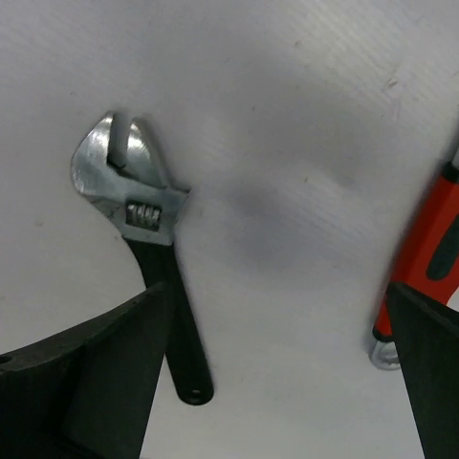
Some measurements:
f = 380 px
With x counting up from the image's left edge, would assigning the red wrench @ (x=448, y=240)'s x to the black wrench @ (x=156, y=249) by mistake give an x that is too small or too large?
too large

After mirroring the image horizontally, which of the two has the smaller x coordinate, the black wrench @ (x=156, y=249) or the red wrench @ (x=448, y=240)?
the red wrench

